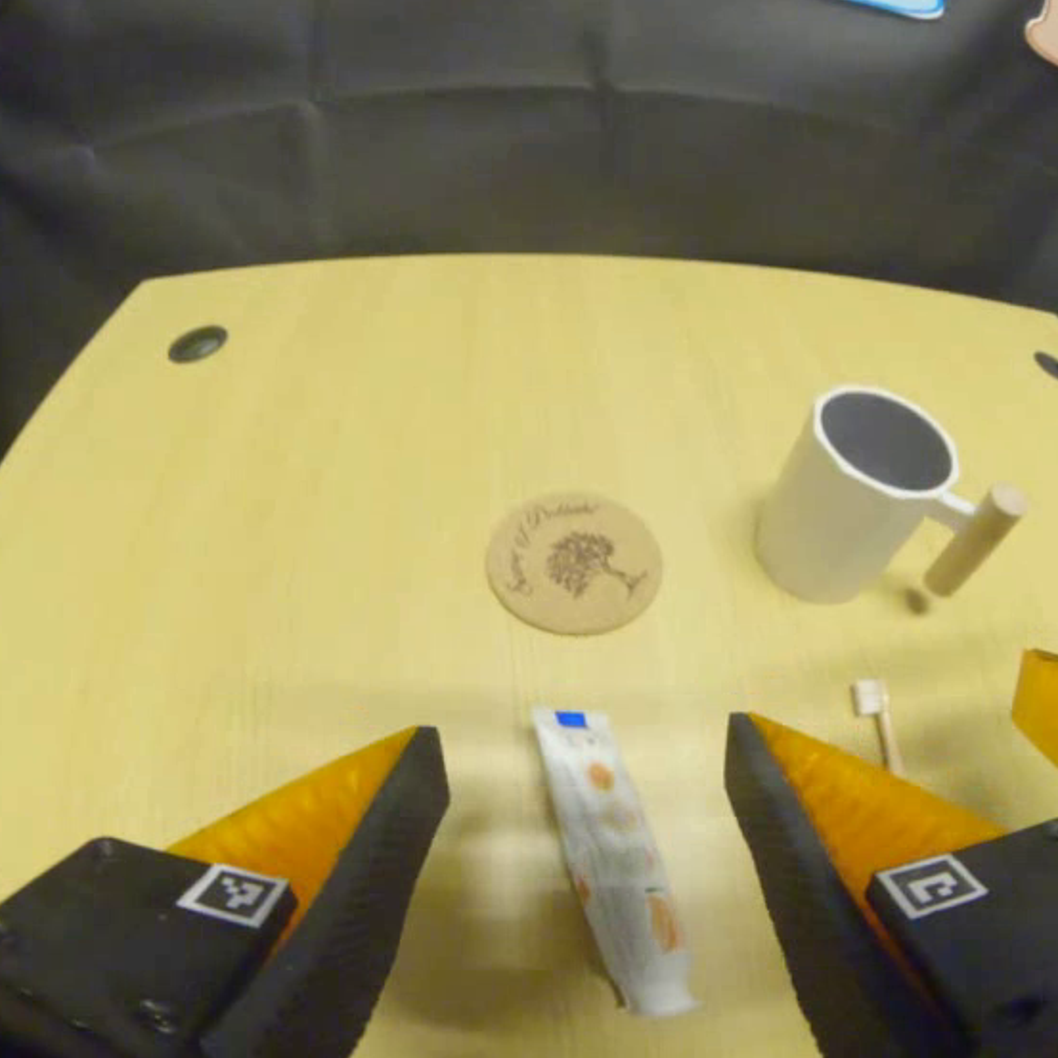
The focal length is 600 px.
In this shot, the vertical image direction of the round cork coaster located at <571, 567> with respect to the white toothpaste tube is up.
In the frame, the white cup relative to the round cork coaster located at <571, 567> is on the right.
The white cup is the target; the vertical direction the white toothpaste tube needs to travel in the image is up.
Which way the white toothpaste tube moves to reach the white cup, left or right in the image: right.
